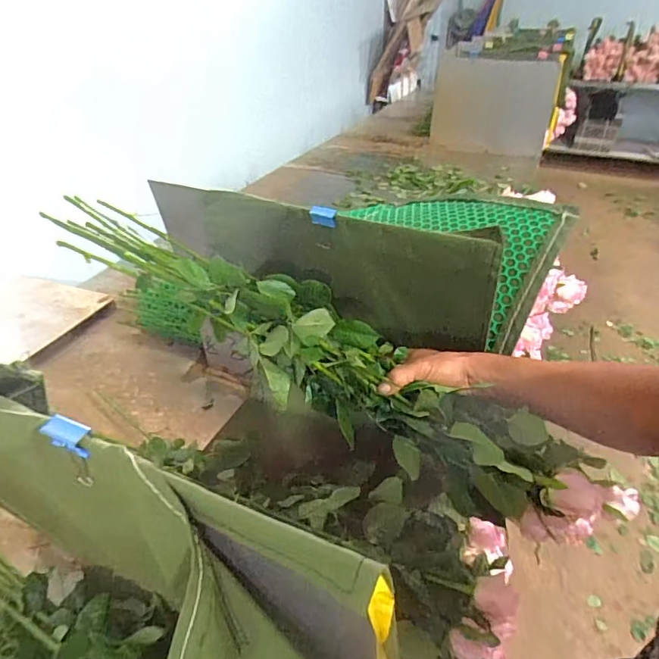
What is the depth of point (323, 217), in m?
0.64
